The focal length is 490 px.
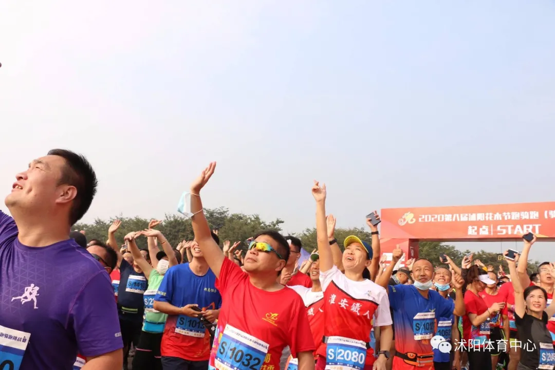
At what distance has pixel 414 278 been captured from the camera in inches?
256

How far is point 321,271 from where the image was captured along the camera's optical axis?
505 cm

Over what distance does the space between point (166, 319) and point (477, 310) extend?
17.1 ft

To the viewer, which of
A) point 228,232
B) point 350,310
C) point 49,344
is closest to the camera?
point 49,344

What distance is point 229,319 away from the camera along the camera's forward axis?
3.55m

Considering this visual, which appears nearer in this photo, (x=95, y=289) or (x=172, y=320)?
(x=95, y=289)

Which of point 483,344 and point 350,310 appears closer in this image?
point 350,310

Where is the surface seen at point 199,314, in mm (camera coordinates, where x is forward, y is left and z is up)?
(5320, 847, -1406)

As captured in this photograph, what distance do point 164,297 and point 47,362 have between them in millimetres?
3618

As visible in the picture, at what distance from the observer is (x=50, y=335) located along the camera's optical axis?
6.66 ft

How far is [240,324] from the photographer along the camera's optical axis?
3477mm

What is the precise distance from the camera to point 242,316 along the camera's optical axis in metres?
3.52

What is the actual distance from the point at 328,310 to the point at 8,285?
11.6 ft

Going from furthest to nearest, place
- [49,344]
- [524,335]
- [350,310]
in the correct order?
[524,335] > [350,310] > [49,344]

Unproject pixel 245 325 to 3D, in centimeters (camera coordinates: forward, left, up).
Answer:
(346, 23, -99)

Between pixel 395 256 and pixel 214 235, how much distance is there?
234 cm

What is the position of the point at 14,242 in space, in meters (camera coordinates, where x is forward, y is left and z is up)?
(2.28, 1.23, -0.27)

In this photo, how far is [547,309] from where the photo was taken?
22.6 ft

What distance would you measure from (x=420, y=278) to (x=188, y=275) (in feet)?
9.92

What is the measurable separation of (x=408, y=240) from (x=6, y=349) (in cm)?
2694

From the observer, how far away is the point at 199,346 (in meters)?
5.51

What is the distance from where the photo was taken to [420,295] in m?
6.55

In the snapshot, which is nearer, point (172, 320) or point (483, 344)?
point (172, 320)
